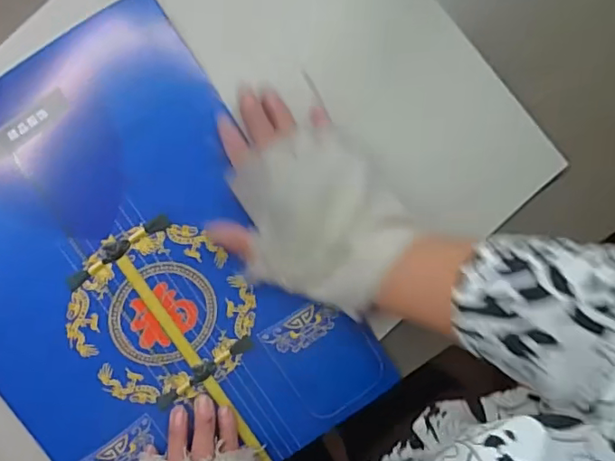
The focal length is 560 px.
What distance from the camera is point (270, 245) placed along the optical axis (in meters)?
0.433

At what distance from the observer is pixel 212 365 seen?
18.18 inches

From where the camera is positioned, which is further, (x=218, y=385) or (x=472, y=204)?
(x=472, y=204)

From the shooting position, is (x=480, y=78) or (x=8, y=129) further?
(x=480, y=78)

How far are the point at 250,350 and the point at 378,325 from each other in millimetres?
116

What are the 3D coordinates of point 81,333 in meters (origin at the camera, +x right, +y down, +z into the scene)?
(-0.184, 0.084, 0.431)

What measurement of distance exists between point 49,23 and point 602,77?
536mm

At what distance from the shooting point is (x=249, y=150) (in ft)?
1.467

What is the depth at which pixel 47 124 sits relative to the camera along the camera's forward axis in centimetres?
42.7

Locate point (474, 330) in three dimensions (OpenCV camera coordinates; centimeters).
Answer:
(10.4, 6.5, 36.0)

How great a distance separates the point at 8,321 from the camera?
422 mm

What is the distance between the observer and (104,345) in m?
0.436

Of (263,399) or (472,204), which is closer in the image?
(263,399)

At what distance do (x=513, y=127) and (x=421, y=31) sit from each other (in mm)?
117

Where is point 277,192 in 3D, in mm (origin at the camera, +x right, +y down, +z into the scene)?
(-25, -27, 431)

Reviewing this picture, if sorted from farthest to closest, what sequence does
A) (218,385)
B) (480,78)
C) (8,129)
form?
(480,78)
(218,385)
(8,129)

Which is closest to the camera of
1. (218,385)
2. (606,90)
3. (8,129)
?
(8,129)

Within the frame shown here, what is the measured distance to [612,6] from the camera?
0.608 meters

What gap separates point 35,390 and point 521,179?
1.496 feet

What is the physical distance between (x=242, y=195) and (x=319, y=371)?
16.7 cm

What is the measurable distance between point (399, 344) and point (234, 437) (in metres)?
0.165

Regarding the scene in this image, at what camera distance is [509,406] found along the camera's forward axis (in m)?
0.447

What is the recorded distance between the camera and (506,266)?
0.356 metres
